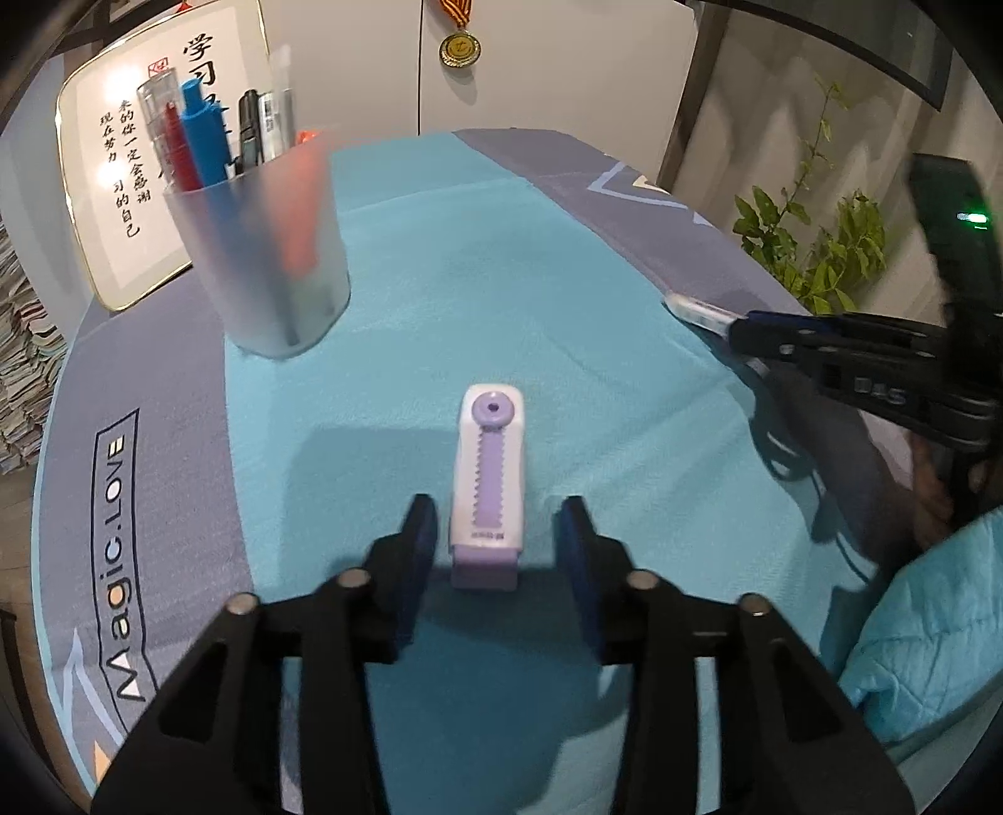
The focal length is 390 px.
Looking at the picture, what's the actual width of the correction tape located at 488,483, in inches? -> Something like 0.9 in.
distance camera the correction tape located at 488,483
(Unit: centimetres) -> Depth: 12.3 cm.
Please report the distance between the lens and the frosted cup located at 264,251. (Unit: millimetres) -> 120 mm, roughly.
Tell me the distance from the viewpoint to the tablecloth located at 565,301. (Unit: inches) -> Depth: 8.0 in.
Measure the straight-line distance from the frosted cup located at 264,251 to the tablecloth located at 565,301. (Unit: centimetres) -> I'd say 15.2 cm.
